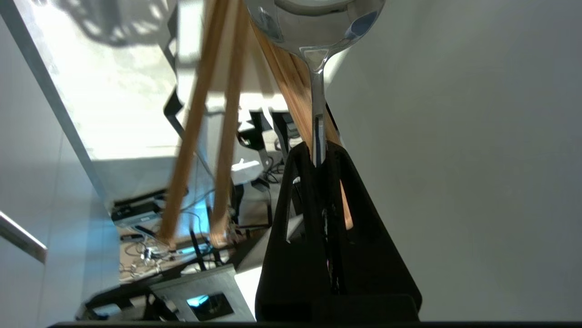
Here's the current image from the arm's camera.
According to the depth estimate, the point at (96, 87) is 783 millimeters from the camera.
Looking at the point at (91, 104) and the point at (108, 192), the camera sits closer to the point at (91, 104).
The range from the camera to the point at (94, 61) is 722 millimeters.
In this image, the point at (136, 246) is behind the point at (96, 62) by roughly 946 millimeters.
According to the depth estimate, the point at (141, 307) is 397 millimeters from the camera.
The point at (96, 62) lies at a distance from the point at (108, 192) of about 651 millimeters.
